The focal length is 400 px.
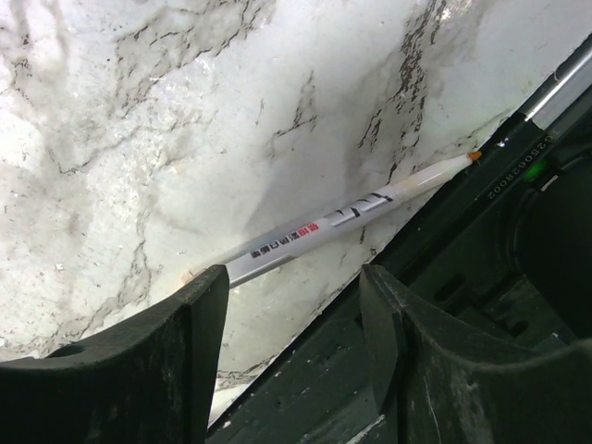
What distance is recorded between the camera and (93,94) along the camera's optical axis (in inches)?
5.66

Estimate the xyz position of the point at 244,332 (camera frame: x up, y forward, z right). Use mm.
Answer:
(-52, 189, -24)

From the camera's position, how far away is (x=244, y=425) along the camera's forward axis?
0.220m

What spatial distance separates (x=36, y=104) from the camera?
0.146 metres

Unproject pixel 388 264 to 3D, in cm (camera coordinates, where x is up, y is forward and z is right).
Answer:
(-1.8, 17.0, 4.0)

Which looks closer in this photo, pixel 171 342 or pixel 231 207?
pixel 171 342

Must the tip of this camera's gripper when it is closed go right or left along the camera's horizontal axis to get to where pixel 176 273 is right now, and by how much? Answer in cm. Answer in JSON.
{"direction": "left", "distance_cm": 5.2}

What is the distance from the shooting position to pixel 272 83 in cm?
14.0

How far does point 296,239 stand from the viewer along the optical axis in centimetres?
16.4

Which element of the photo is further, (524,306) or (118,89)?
(524,306)

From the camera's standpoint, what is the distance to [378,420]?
0.209m

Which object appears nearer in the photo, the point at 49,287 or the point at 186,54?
the point at 186,54

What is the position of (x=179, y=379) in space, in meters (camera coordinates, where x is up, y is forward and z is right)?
(-0.037, 0.095, -0.027)

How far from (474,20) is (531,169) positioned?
0.055 metres

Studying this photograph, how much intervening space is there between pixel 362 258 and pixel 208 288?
7.3 centimetres

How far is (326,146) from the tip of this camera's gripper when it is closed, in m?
0.049

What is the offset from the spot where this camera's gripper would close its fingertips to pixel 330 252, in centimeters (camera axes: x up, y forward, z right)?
(0.6, 2.0, 1.5)

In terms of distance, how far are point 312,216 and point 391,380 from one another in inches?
3.04

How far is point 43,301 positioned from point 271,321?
104 mm

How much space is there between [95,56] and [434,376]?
0.142 meters

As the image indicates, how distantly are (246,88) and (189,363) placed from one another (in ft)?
0.301

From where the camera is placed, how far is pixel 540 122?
0.140m

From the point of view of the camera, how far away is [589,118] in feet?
0.441

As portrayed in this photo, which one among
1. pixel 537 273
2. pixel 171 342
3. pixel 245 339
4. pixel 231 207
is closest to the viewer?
pixel 171 342

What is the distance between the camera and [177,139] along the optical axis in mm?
150

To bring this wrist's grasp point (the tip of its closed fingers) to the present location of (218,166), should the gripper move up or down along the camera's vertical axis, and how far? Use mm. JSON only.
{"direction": "up", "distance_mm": 41}

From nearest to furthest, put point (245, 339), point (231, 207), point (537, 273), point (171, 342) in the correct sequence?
point (171, 342)
point (537, 273)
point (231, 207)
point (245, 339)
